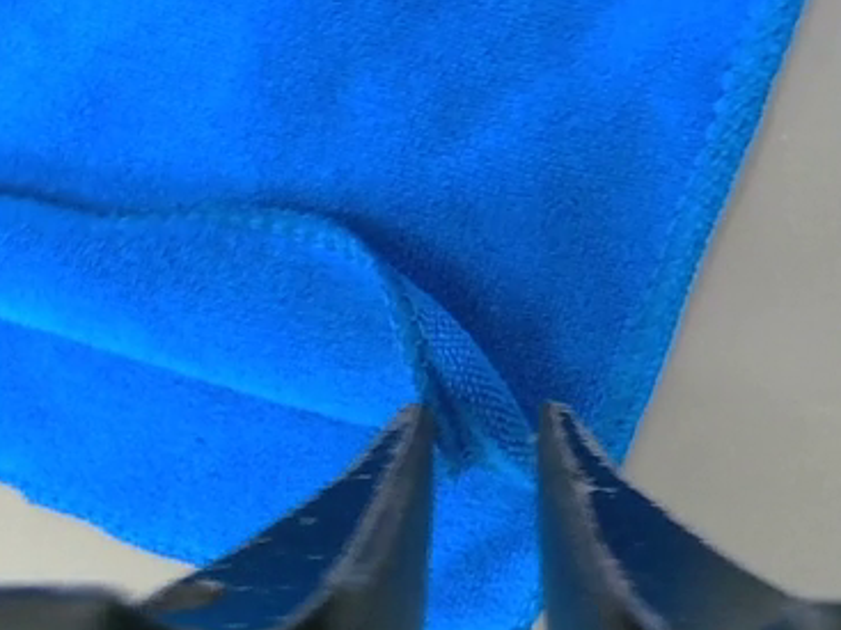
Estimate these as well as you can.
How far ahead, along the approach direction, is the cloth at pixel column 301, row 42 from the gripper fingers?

about 6.4 cm

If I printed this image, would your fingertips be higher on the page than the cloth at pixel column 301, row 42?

no

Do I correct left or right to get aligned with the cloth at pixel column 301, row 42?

left

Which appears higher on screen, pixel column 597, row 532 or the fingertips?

the fingertips

